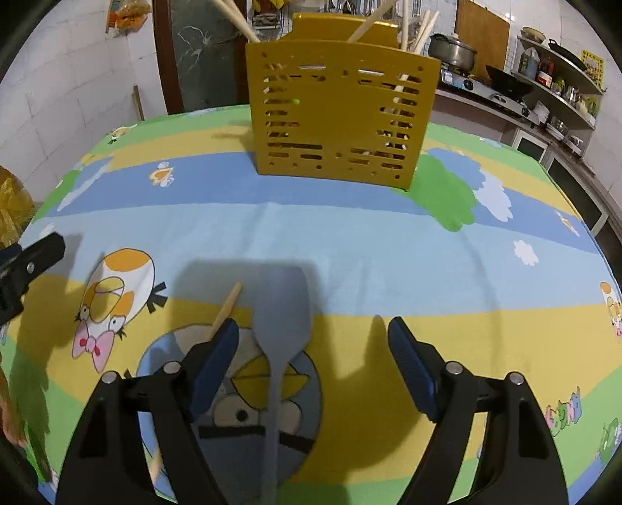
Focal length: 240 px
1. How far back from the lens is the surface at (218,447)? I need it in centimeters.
8.4 centimeters from the camera.
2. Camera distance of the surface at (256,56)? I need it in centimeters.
Somewhere near 13.3 centimeters.
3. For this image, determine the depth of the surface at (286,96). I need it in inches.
Around 6.4 inches.
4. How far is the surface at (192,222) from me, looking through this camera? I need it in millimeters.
I'd estimate 180 millimeters.
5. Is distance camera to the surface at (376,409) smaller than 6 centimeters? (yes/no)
No
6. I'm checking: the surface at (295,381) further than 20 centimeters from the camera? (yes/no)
No
